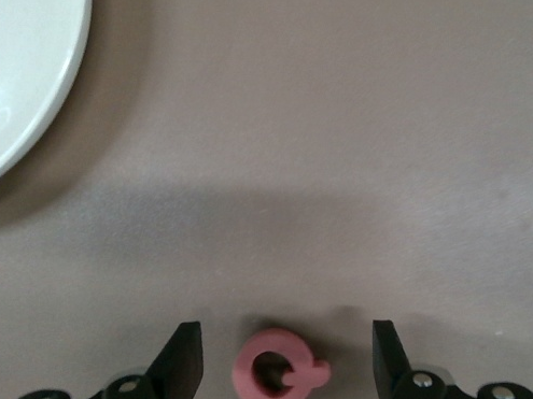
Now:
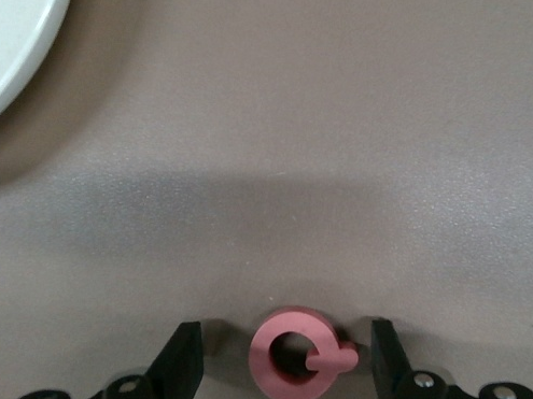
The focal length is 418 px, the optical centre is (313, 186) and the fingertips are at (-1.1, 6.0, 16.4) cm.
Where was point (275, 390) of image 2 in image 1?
out of view
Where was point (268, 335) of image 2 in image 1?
[251, 352]
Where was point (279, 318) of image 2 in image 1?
[261, 338]
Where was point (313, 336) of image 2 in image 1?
[290, 355]
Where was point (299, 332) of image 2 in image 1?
[278, 351]
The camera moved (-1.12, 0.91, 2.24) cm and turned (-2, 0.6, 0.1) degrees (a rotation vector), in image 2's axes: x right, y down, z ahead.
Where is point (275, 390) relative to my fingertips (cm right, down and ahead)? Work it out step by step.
Same point in image 1: out of view, so can't triangulate
Estimated depth ≈ 14.6 cm
Right of the camera = (x - centre x) × depth / focal length = (275 - 313) × 14.6 / 418 = -1.3 cm
Down from the camera = (y - centre y) × depth / focal length = (390 - 186) × 14.6 / 418 = 7.1 cm
From the fingertips = (right, down, depth) - fingertips = (-1.3, 7.1, 14.6) - (-1.1, 6.0, 16.4) = (-0.2, 1.1, -1.8) cm
Between the fingers? maybe
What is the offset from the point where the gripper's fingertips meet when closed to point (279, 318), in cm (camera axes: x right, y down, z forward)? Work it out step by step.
Same point in image 1: (261, 338)
Lens distortion: small
With the camera's turn undone = (261, 338) rotated by (2, -0.6, -0.1) degrees = (257, 322)
Shift in x = 257 - 279 = -22 px
Pixels from centre = 257 - 313 = -56 px
Depth = (focal length × move right - pixels from centre × move ahead) / shift = (418 × (-1.12) - (-56) × 2.24) / (-22) = (-468.16 - (-125.44)) / (-22) = -342.72 / (-22) = 15.6 cm
Right of the camera = (x - centre x) × depth / focal length = (279 - 313) × 15.6 / 418 = -1.3 cm
Down from the camera = (y - centre y) × depth / focal length = (318 - 186) × 15.6 / 418 = 4.9 cm
From the fingertips = (right, down, depth) - fingertips = (-1.3, 4.9, 15.6) - (-1.1, 6.0, 16.4) = (-0.2, -1.1, -0.8) cm
Between the fingers? maybe
